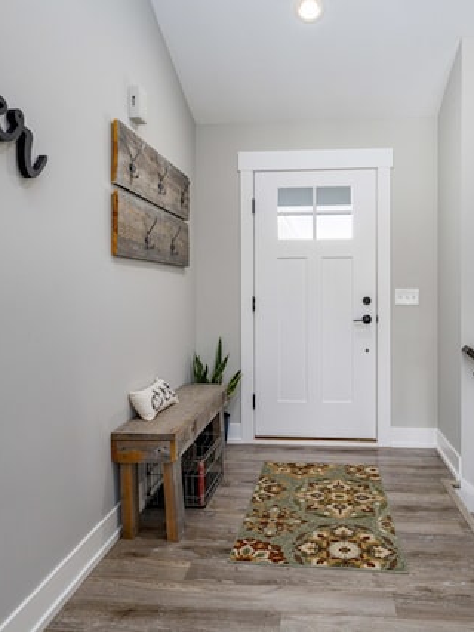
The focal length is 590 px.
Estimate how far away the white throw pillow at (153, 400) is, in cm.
277.5
